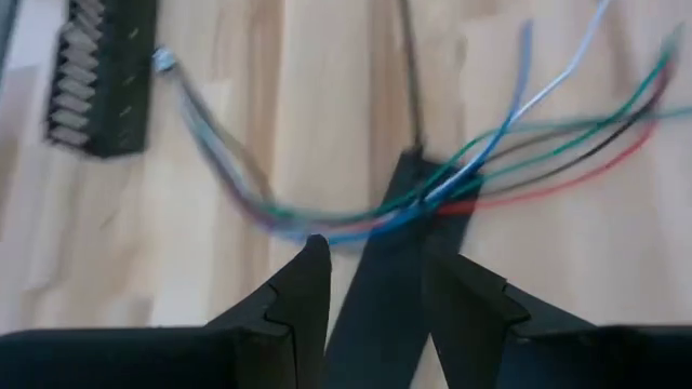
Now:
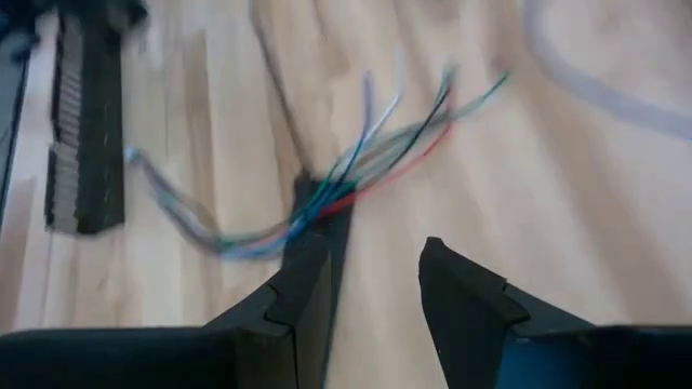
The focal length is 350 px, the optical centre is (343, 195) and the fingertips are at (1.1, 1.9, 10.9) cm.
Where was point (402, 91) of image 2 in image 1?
[581, 58]
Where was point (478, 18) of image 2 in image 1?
out of view
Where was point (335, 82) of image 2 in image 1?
[471, 25]
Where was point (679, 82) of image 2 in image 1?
out of view
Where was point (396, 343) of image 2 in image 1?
out of view
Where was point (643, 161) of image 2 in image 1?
out of view
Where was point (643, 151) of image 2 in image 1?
out of view
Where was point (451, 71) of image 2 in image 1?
[669, 49]
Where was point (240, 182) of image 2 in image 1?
[313, 137]
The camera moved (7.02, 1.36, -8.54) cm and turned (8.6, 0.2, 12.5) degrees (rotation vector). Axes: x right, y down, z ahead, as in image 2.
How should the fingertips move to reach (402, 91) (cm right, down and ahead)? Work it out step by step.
Match in image 1: (581, 58)
Lens distortion: small
Without the rotation = (581, 58) rotated by (-8.6, -0.2, -12.5) degrees = (539, 71)
Shift in x = 539 - 402 = 137 px
Pixels from centre = 539 - 343 = 196 px
Depth = (focal length · move right - pixels from centre · move ahead) / shift = (350 · 7.02 - 196 · (-8.54)) / 137 = (2457 - (-1673.84)) / 137 = 4130.84 / 137 = 30.2 cm
Right of the camera = (x - centre x) · depth / focal length = (402 - 343) · 30.2 / 350 = 5.1 cm
Down from the camera = (y - centre y) · depth / focal length = (91 - 195) · 30.2 / 350 = -9.0 cm
Offset = (right, down, depth) - fingertips = (5.1, -9.0, 30.2) - (1.1, 1.9, 10.9) = (4.0, -10.9, 19.3) cm
Between the fingers? no
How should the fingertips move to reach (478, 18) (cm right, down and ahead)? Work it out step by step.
Match in image 1: out of view, so can't triangulate
Estimated depth ≈ 29.3 cm
Right of the camera = (x - centre x) · depth / focal length = (478 - 343) · 29.3 / 350 = 11.3 cm
Down from the camera = (y - centre y) · depth / focal length = (18 - 195) · 29.3 / 350 = -14.8 cm
Offset = (right, down, depth) - fingertips = (11.3, -14.8, 29.3) - (1.1, 1.9, 10.9) = (10.2, -16.7, 18.4) cm
Between the fingers? no
